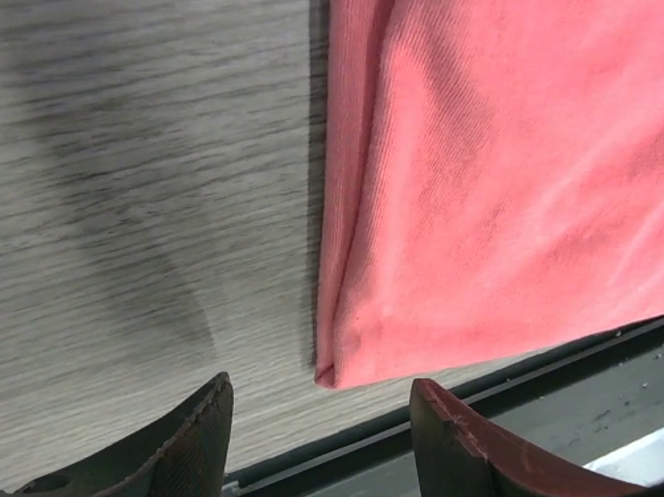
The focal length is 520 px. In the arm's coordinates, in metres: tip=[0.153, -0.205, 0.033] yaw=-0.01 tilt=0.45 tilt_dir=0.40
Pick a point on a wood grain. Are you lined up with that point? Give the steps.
Wood grain: at (111, 197)
Going straight down, the gripper lands at: (296, 333)
Error right in the image ≈ -0.042 m
Error up in the image ≈ 0.057 m
Image right, in the arm's axes = (cos(yaw), sin(yaw)) = (cos(-0.01), sin(-0.01)) = (1.000, -0.010)
Image up, in the arm's axes = (-sin(yaw), cos(yaw)) = (0.010, 1.000)
Move = error right · image right + error up · image up = -0.042 · (1.000, -0.010) + 0.057 · (0.010, 1.000) = (-0.041, 0.057) m
Goal = tip + move = (0.153, -0.205) + (-0.041, 0.057) = (0.112, -0.148) m
Distance to move = √((-0.041)² + 0.057²) = 0.070 m
Lined up (within 0.02 m)? 0.070 ≥ 0.02, so no
